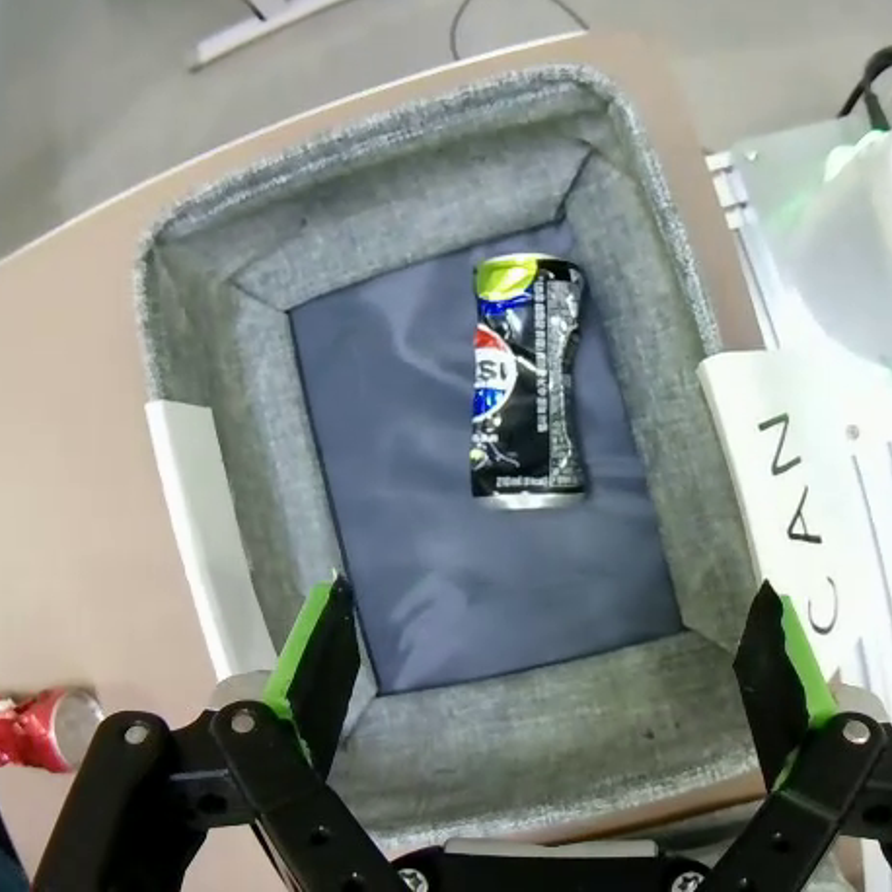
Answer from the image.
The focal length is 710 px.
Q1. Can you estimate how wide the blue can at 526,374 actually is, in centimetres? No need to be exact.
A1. It measures about 4 cm.

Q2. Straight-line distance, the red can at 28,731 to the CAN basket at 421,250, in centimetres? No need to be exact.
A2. Approximately 38 cm.

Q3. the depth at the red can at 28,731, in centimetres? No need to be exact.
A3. Roughly 34 cm.

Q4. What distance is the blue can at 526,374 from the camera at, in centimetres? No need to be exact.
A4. Maybe 31 cm.

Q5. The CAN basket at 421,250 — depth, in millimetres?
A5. 351 mm from the camera.

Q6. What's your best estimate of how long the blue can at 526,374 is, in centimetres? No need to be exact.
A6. Maybe 11 cm.

